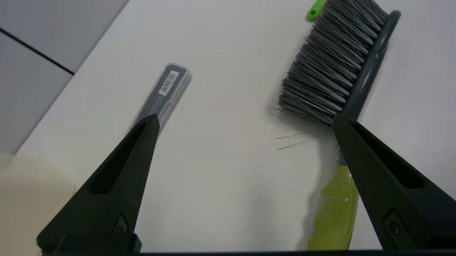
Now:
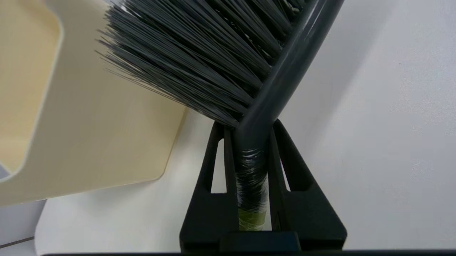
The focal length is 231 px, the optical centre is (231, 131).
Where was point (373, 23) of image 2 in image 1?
[176, 181]
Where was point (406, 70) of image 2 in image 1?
[184, 215]
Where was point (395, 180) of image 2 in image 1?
out of view
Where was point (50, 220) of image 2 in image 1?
out of view
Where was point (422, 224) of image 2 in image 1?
out of view
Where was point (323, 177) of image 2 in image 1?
out of view
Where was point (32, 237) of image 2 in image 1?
out of view
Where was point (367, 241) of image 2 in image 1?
out of view
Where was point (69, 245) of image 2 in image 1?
out of view
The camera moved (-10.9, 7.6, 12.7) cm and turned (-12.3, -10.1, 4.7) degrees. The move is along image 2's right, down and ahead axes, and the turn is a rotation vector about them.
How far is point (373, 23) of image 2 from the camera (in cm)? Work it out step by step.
Match in image 1: (176, 181)
Lens distortion: small
With the camera's turn undone = (176, 181) rotated by (12.3, 10.1, -4.7) degrees = (221, 132)
Shift in x = 221 - 373 = -152 px
Pixels from centre = 221 - 231 = -10 px
Depth = (focal length * move right - pixels from centre * move ahead) / shift = (231 * (-10.9) - (-10) * 12.7) / (-152) = (-2517.9 - (-127)) / (-152) = -2390.9 / (-152) = 15.7 cm
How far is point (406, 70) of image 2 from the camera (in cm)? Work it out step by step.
Match in image 1: (184, 215)
Lens distortion: small
With the camera's turn undone = (184, 215) rotated by (12.3, 10.1, -4.7) degrees = (231, 163)
Shift in x = 231 - 406 = -175 px
Pixels from centre = 231 - 231 = 0 px
Depth = (focal length * move right - pixels from centre * move ahead) / shift = (231 * (-10.9) - 0 * 12.7) / (-175) = (-2517.9 - 0) / (-175) = -2517.9 / (-175) = 14.4 cm
